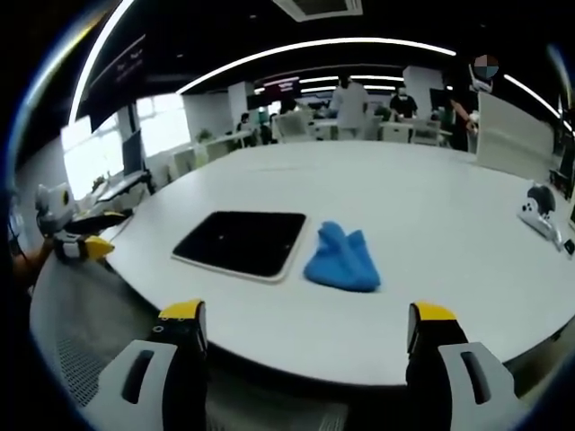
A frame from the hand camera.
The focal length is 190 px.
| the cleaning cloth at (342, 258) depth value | 9.1 in |
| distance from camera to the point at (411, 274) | 8.0 in |
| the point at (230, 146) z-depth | 165.6 in |
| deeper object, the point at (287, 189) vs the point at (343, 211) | The point at (287, 189) |
